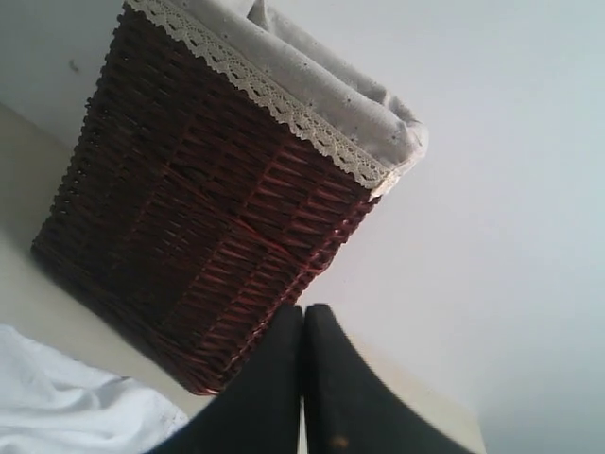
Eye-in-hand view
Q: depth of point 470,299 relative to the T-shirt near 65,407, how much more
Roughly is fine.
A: About 32 centimetres.
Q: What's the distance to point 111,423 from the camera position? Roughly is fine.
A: About 43 centimetres.
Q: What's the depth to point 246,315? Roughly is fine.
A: About 49 centimetres.
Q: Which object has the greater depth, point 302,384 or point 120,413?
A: Point 120,413.
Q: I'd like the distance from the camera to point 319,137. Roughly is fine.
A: About 40 centimetres.
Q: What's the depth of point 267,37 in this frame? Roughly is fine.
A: About 39 centimetres.
